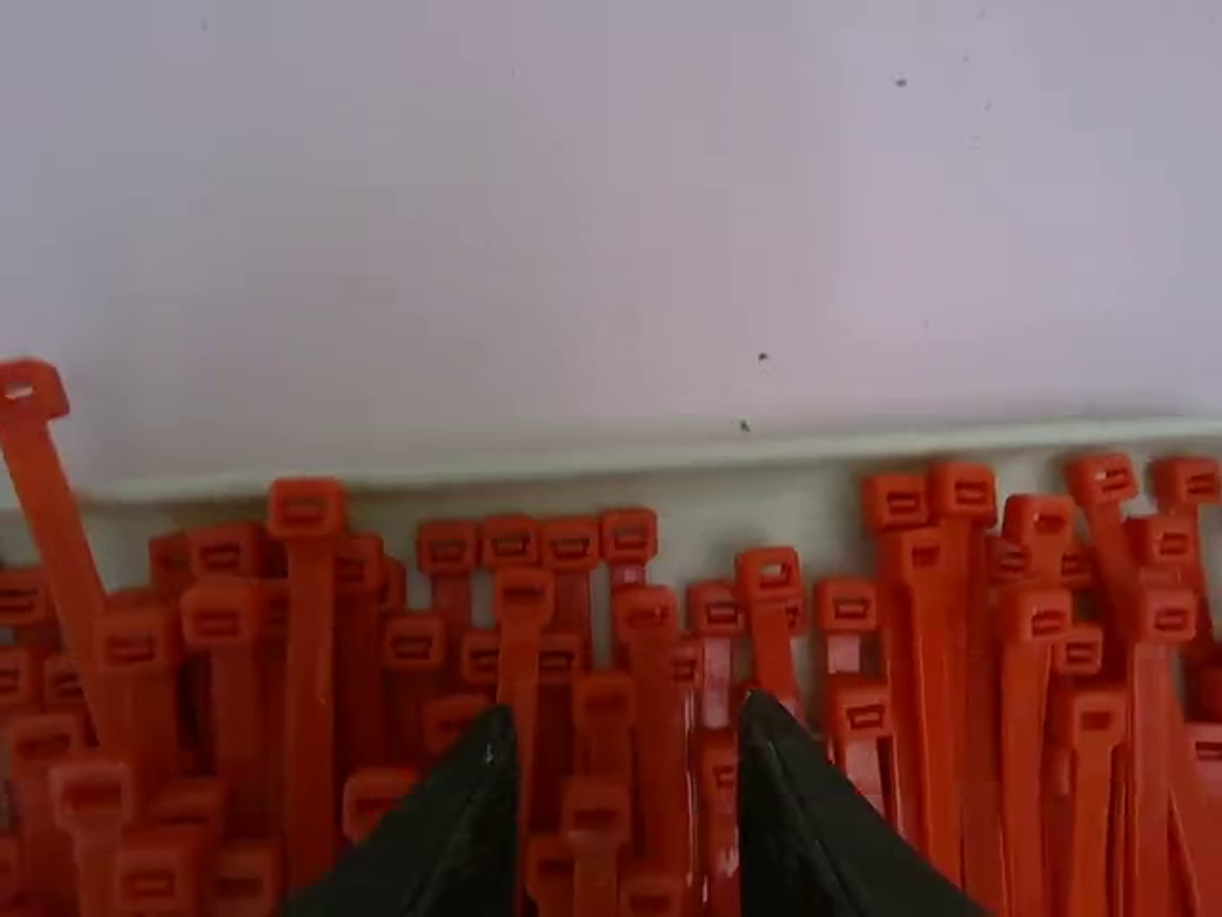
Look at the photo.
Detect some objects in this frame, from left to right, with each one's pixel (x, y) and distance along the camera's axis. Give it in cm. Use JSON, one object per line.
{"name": "red zip tie", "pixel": [33, 396], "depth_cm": 9.9}
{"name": "red zip tie", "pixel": [35, 742], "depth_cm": 10.1}
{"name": "red zip tie", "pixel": [138, 648], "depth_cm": 9.6}
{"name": "red zip tie", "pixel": [222, 619], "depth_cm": 9.5}
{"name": "red zip tie", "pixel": [247, 881], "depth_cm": 9.6}
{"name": "red zip tie", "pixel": [306, 514], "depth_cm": 10.1}
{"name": "red zip tie", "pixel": [361, 707], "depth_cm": 10.8}
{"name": "red zip tie", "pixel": [369, 793], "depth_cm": 10.0}
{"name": "red zip tie", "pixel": [413, 656], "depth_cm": 11.1}
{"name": "red zip tie", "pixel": [447, 551], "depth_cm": 11.5}
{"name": "red zip tie", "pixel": [569, 547], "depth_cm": 11.7}
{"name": "red zip tie", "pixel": [596, 814], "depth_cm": 10.5}
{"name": "red zip tie", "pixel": [604, 702], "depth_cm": 11.2}
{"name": "red zip tie", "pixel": [646, 618], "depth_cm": 11.6}
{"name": "red zip tie", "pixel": [713, 610], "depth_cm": 12.0}
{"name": "red zip tie", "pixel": [768, 581], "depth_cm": 11.7}
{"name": "red zip tie", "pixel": [858, 715], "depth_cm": 11.2}
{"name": "red zip tie", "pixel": [1033, 619], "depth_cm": 10.8}
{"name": "red zip tie", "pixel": [1089, 725], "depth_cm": 11.5}

